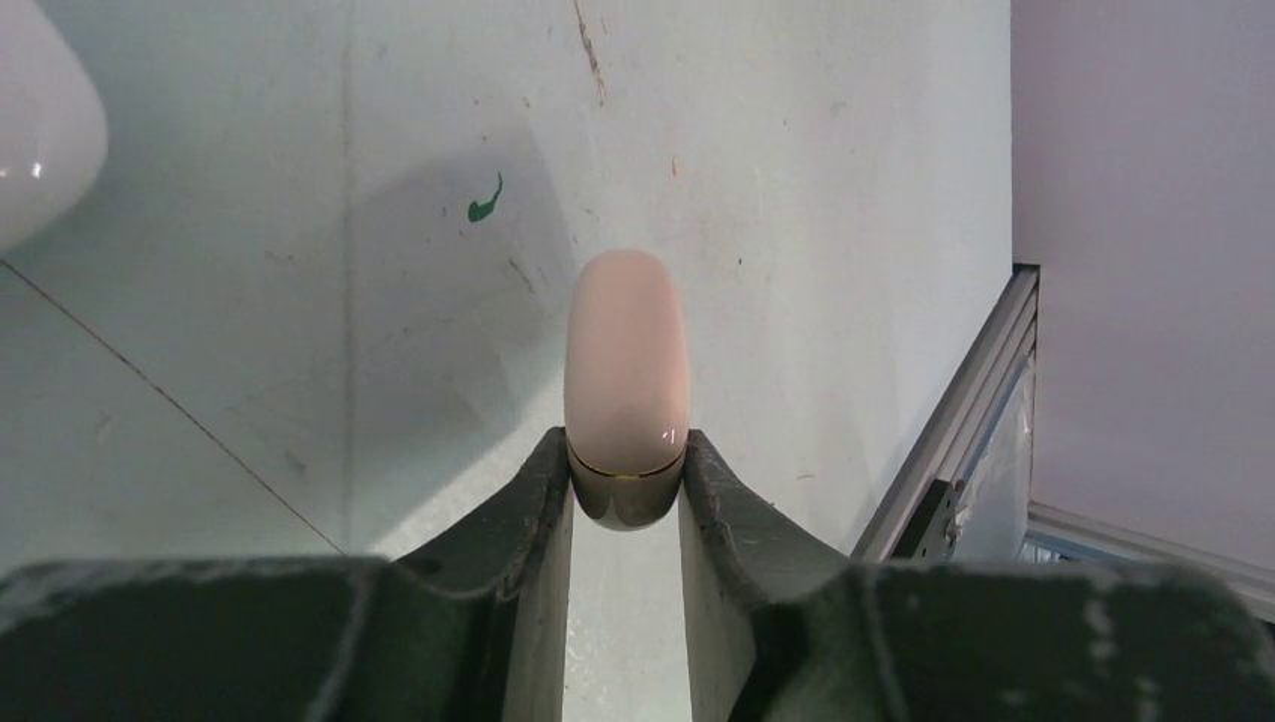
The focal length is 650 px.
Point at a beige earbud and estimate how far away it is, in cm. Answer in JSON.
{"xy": [626, 384], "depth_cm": 11.5}
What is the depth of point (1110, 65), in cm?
39.6
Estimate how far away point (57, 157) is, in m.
0.074
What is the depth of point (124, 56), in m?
0.092
